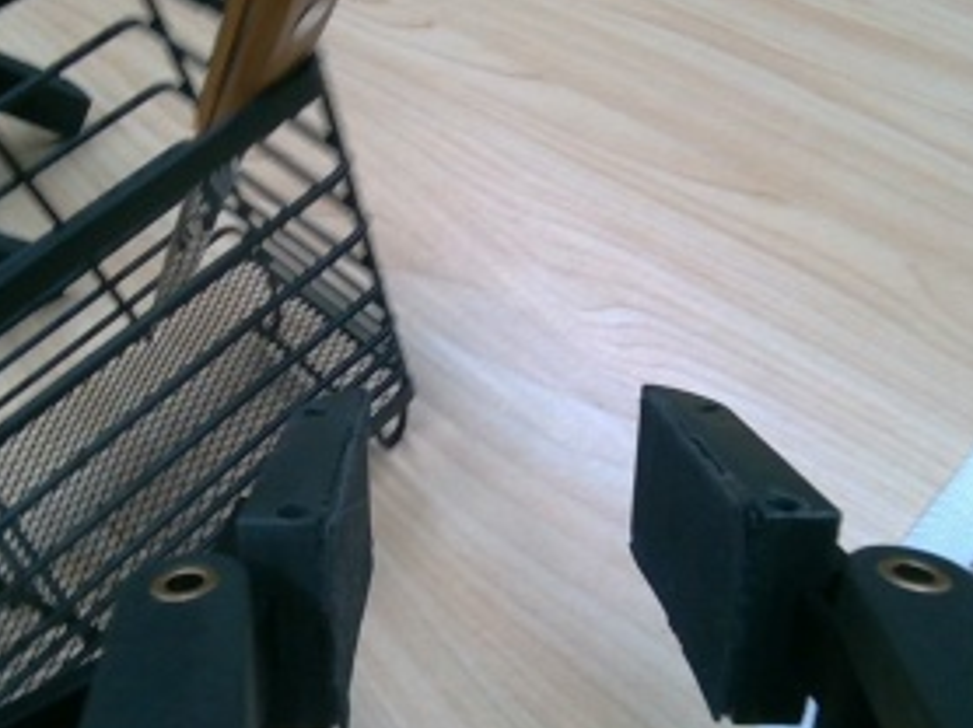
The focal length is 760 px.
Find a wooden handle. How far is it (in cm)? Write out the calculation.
Pixel: (278, 12)
Endpoints: (219, 34), (299, 61)
Span in pixels = sqrt((299 - 219)^2 + (61 - 34)^2) = 84 px
True span ≈ 1.2 cm
Depth = focal length * true span / span in pixels = 760 * 1.2 / 84 = 10.9 cm
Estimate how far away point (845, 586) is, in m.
0.07
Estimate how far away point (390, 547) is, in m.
0.21
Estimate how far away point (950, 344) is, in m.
0.22
